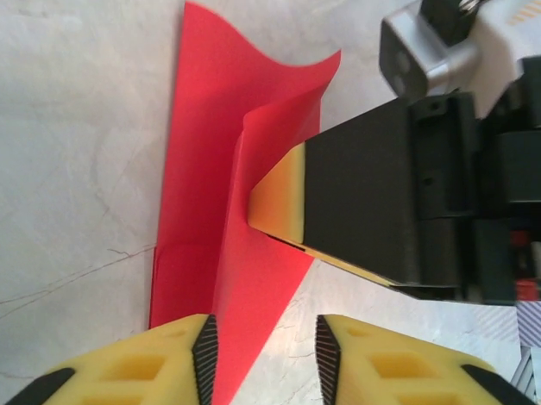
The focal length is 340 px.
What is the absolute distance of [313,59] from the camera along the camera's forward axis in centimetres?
20.0

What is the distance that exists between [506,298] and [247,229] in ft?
0.306

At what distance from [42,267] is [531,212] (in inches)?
5.37

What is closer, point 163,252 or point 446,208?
point 446,208

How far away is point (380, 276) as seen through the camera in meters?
0.100

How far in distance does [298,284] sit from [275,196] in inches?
2.53

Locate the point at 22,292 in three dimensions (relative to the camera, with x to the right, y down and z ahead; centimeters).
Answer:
(-6.9, 2.5, 9.2)

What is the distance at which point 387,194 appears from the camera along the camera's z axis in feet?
0.343

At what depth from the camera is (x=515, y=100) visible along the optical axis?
0.096m

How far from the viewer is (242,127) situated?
153mm

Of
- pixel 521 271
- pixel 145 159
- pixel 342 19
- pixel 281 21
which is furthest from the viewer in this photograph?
pixel 342 19

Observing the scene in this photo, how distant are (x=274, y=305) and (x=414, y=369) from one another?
0.093 meters

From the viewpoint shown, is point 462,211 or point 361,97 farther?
point 361,97

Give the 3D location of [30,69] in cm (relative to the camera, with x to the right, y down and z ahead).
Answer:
(-7.1, -4.0, 9.8)

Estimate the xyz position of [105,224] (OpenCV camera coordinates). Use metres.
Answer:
(-0.054, 0.007, 0.110)

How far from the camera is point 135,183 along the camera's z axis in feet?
0.387

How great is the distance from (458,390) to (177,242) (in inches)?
3.88

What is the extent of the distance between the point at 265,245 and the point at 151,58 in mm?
90

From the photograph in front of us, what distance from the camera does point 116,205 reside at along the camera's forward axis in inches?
4.44

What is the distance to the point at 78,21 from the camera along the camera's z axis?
10.9 cm

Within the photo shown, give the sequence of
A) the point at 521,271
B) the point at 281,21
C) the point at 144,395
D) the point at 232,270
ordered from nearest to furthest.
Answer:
1. the point at 144,395
2. the point at 521,271
3. the point at 232,270
4. the point at 281,21

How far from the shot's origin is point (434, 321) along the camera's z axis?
29.5cm
